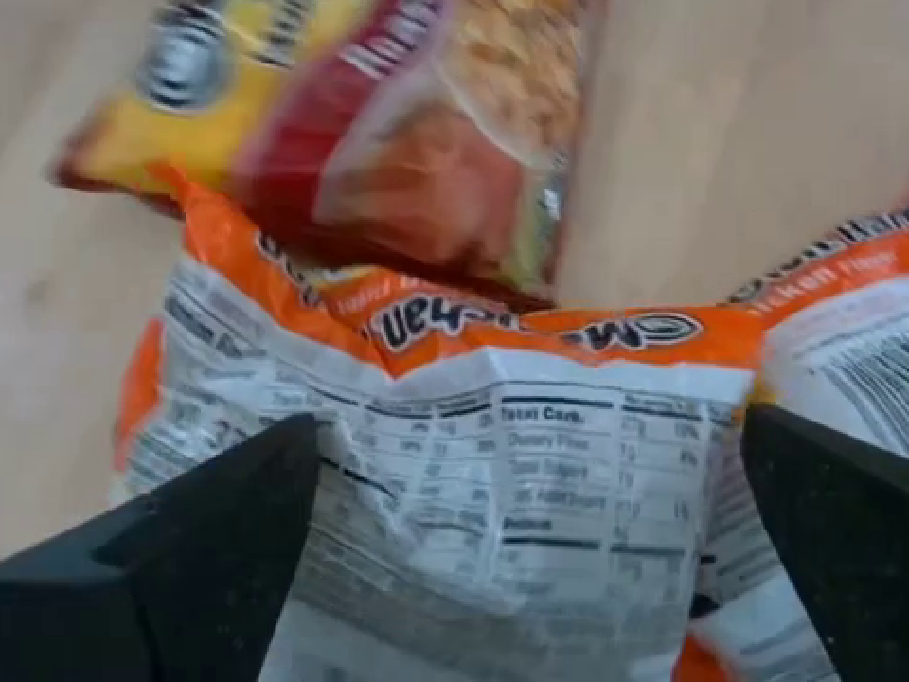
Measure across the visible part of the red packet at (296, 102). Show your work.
True size ≈ 10.6 cm
Edges: (133, 73), (574, 153)
Size in pixels = √((574 - 133)² + (153 - 73)²) = 448 px
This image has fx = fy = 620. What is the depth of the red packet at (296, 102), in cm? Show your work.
Depth = focal length · true size / size in pixels = 620 · 10.6 / 448 = 14.7 cm
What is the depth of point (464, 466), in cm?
10.1
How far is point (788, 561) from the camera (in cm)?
9.4
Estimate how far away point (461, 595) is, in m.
0.095
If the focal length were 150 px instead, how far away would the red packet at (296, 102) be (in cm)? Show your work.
Depth = focal length · true size / size in pixels = 150 · 10.6 / 448 = 3.5 cm
